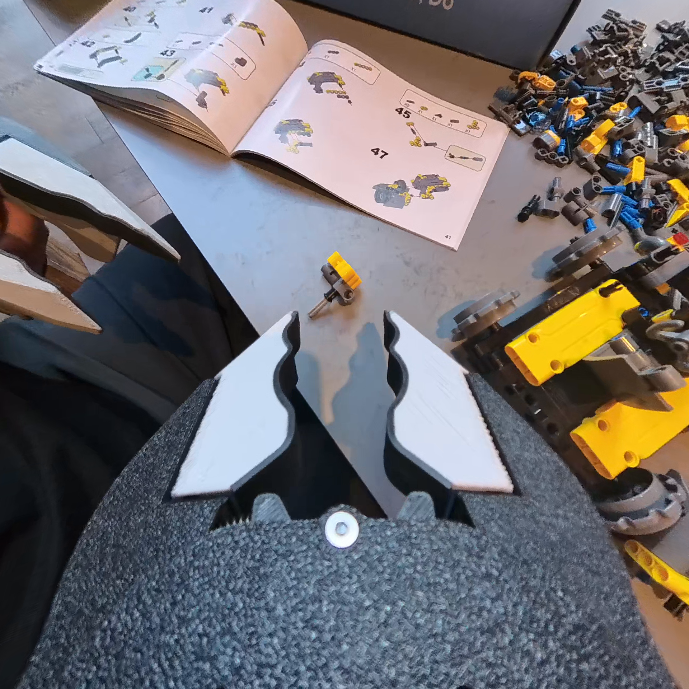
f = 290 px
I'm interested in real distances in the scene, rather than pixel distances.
Operator: Length of the straight line joining point (92, 231) and point (307, 515)?
Robot: 239 millimetres
Operator: Give me the range from the camera to point (647, 283).
Robot: 155 millimetres
Operator: Does point (257, 419) appear deeper in the image than point (307, 515)? Answer yes or no.
Robot: no
Operator: whether point (92, 231) is farther from the viewer than point (94, 327)
Answer yes or no.
Robot: yes
